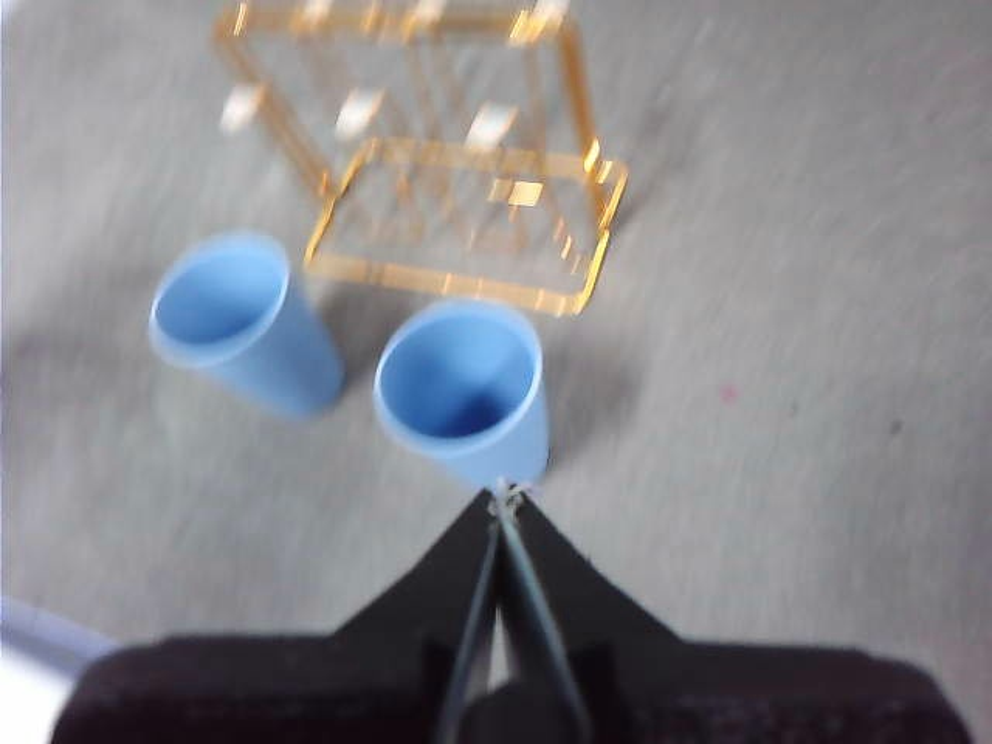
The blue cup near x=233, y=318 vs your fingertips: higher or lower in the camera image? higher
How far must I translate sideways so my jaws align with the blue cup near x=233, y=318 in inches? left 7.0 in
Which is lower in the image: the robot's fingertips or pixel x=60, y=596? pixel x=60, y=596
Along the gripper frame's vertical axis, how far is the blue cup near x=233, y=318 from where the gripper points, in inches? down 2.4 in
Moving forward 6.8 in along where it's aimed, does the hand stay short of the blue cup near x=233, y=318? yep
